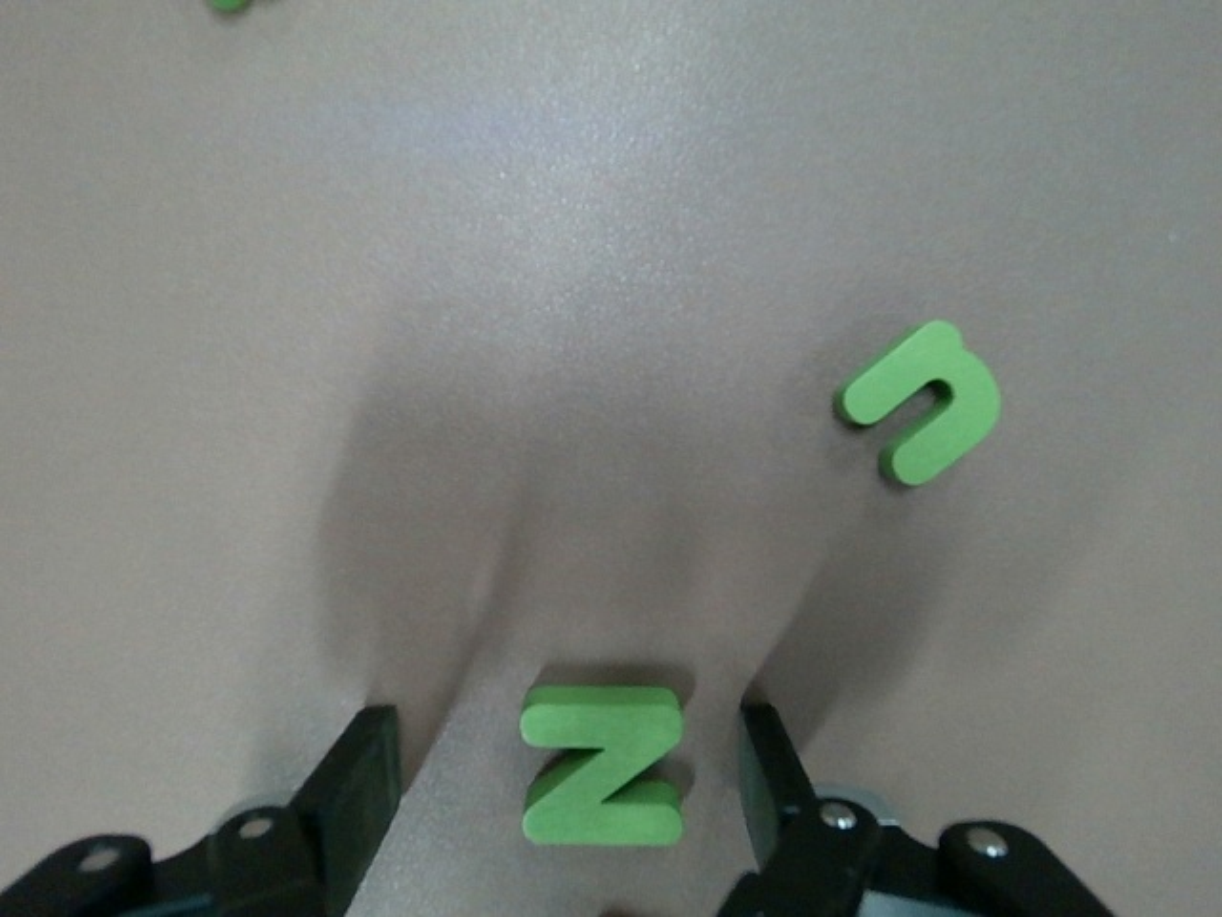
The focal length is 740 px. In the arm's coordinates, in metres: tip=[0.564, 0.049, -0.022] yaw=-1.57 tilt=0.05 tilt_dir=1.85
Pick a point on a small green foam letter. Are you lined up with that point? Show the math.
Small green foam letter: pixel (613, 730)
Where the gripper would land: (566, 730)
Gap right in the picture ~ 0.012 m
Gap up in the picture ~ 0.011 m
Picture right, in the arm's axes = (cos(yaw), sin(yaw)) = (cos(-1.57), sin(-1.57)) = (0.001, -1.000)
Picture up, in the arm's axes = (-sin(yaw), cos(yaw)) = (1.000, 0.001)
Move = gap right * picture right + gap up * picture up = 0.012 * (0.001, -1.000) + 0.011 * (1.000, 0.001) = (0.011, -0.012) m
Target = tip + move = (0.564, 0.049) + (0.011, -0.012) = (0.575, 0.037) m
Length of the move = sqrt(0.011**2 + (-0.012)**2) = 0.016 m
Lined up (within 0.02 m)? 0.016 < 0.02, so yes
